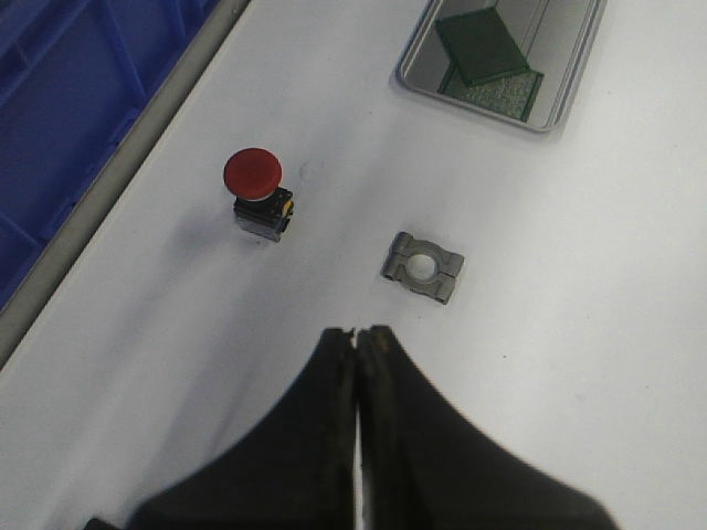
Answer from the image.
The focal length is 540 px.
The picture puts point 612,275 at a depth of 409 mm.
The distance from point 87,252 to point 228,315 is 120 mm.
Of point 582,272 and point 319,463, the camera is farther from point 582,272.
From the viewpoint of this photo, point 87,252 is 414 mm away.
